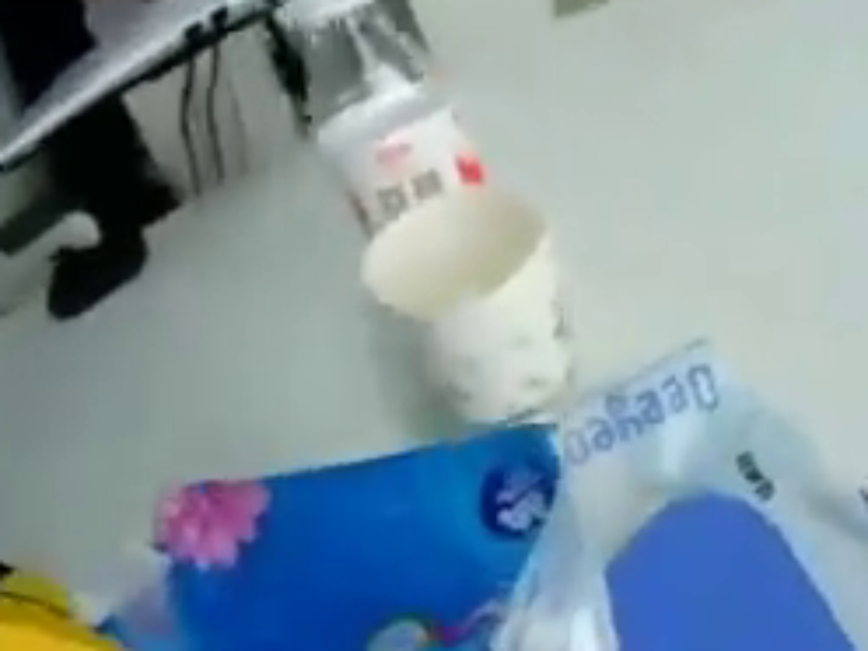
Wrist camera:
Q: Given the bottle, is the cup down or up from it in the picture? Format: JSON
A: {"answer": "down"}
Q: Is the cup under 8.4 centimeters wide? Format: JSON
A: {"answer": true}
